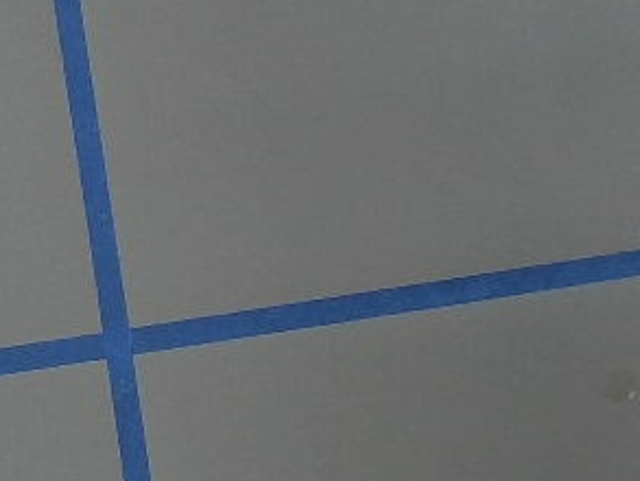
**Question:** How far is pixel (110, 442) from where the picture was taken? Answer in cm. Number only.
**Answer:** 37.8

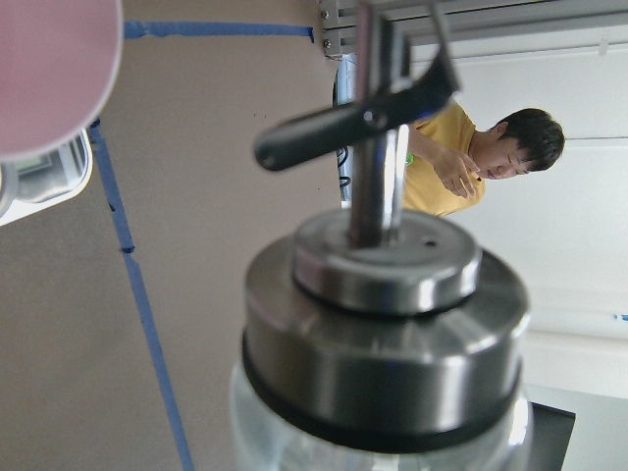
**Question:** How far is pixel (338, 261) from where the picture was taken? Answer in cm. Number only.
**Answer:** 18.1

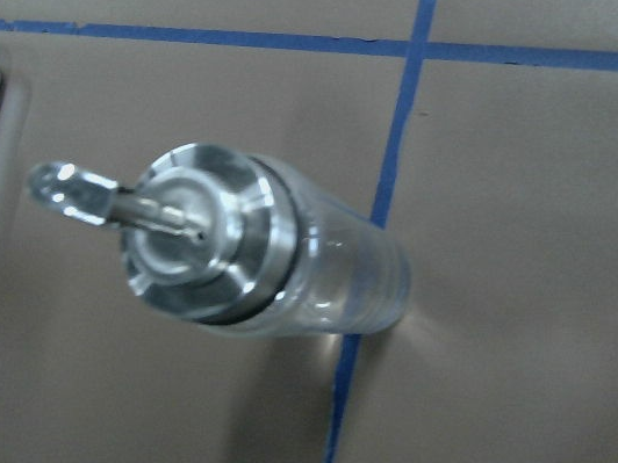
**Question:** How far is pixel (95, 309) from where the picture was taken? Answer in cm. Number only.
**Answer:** 36.3

